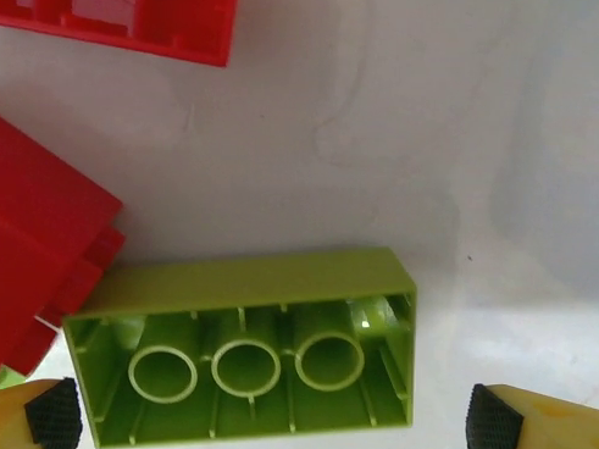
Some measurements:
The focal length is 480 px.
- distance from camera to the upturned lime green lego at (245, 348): 9.7 centimeters.
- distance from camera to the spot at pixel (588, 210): 10.9 centimeters.
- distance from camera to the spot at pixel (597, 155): 10.5 centimeters.
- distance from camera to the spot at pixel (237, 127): 9.7 centimeters.
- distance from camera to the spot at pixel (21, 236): 7.0 centimeters.
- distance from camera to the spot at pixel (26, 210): 7.5 centimeters.
